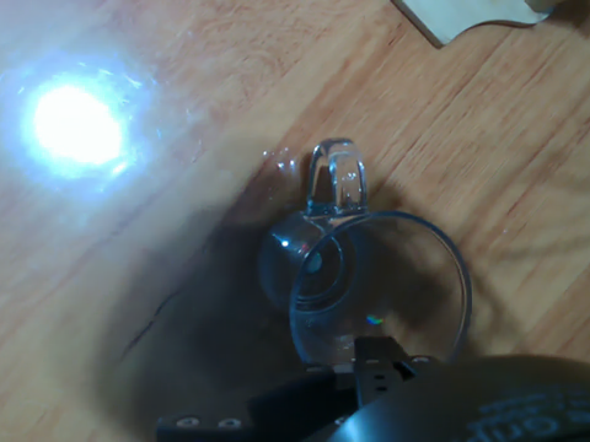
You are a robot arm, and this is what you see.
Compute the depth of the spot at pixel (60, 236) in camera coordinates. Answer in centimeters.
The depth is 34.1 cm.

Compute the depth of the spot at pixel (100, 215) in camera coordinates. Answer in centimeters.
The depth is 34.6 cm.

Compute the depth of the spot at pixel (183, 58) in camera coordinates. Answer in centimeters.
The depth is 35.1 cm.

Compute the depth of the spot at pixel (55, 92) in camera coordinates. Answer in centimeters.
The depth is 33.3 cm.

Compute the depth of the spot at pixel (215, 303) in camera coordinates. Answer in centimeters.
The depth is 37.1 cm.

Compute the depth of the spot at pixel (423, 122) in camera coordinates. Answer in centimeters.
The depth is 39.9 cm.

